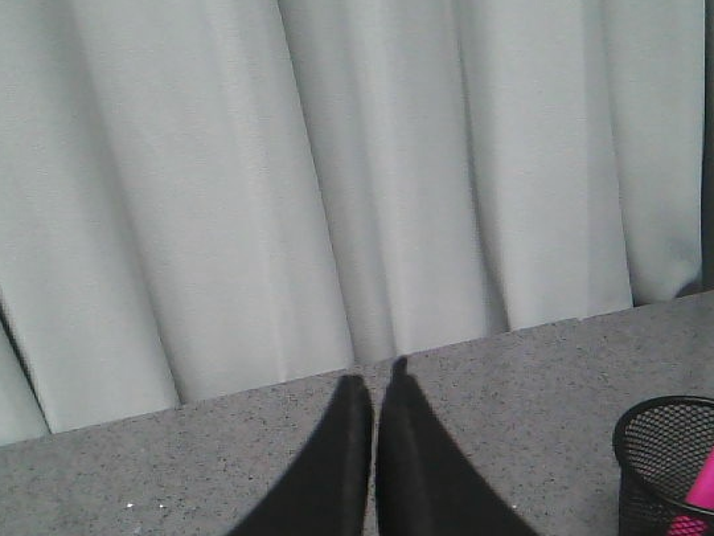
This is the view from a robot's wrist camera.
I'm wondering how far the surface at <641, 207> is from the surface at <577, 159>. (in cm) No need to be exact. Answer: 14 cm
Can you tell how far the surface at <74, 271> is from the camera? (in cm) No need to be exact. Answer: 51 cm
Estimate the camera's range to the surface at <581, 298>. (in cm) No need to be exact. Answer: 63 cm
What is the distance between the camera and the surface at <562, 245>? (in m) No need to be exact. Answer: 0.60 m
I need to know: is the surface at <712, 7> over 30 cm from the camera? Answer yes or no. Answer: yes
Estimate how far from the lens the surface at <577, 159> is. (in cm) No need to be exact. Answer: 56 cm
